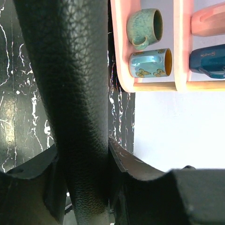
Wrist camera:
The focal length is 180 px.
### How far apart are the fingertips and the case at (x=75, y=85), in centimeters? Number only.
8.8

